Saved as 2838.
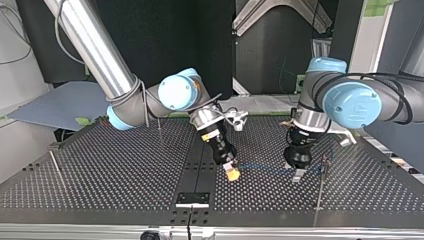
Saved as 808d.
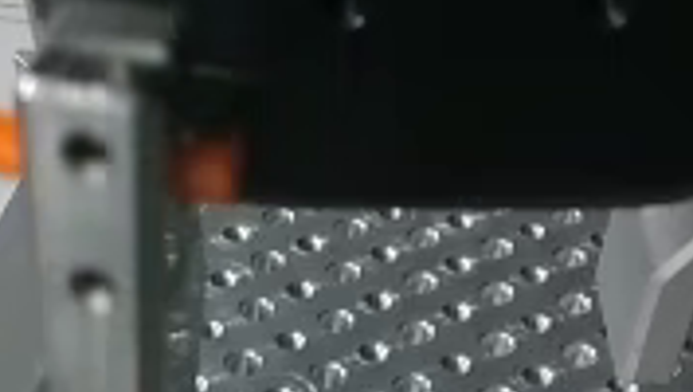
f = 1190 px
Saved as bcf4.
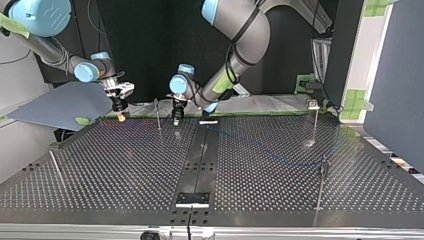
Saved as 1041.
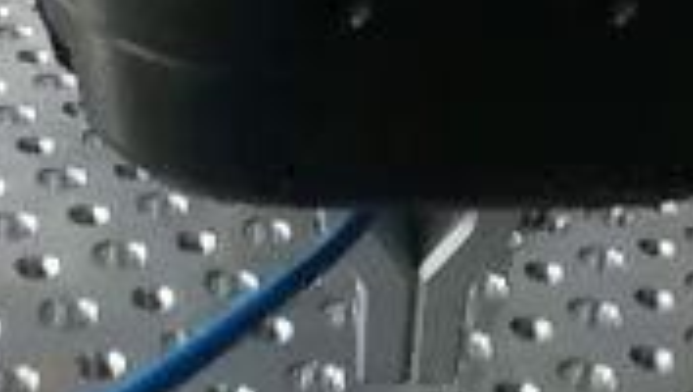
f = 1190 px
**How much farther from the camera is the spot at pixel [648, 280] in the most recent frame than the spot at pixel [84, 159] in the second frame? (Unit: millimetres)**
167

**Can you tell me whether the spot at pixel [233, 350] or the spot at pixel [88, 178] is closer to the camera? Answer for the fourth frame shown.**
spot at pixel [233, 350]

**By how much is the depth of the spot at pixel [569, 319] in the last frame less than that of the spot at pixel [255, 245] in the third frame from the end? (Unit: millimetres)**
112

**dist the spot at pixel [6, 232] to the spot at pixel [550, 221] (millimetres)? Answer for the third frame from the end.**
149

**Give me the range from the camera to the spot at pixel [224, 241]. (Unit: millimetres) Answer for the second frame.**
315

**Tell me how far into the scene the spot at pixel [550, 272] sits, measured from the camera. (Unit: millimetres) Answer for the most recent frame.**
218

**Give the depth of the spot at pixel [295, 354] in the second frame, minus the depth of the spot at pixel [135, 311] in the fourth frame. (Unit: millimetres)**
95

